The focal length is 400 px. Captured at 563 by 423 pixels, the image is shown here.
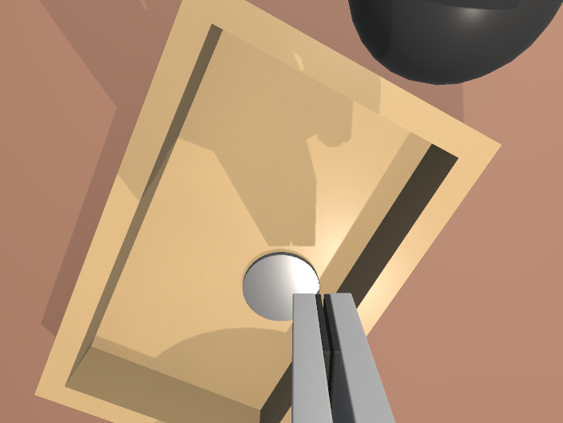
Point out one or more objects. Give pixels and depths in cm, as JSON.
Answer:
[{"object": "coin", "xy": [278, 284], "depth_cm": 12.8}, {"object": "tray", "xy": [239, 199], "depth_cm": 12.0}]

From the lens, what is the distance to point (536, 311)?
0.138 m

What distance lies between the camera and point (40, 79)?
0.363ft

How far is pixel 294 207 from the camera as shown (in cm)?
12.1

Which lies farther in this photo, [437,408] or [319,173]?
[437,408]

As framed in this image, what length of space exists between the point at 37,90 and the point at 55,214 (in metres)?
0.037

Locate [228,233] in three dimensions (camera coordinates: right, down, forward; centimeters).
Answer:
(-1.6, 0.7, 12.4)

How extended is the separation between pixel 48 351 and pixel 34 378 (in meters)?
0.014

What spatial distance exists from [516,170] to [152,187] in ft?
0.348

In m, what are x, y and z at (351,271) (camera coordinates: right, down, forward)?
(0.022, 0.019, 0.127)

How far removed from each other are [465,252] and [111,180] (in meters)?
0.113

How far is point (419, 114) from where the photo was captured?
0.306 feet

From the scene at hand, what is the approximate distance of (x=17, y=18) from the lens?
10.5 centimetres

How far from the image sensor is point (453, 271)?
5.21 inches

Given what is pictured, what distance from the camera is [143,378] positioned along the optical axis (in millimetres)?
138

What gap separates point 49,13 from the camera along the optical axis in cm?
10.5

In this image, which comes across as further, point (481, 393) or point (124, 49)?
point (481, 393)

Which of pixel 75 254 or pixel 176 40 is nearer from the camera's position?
pixel 176 40
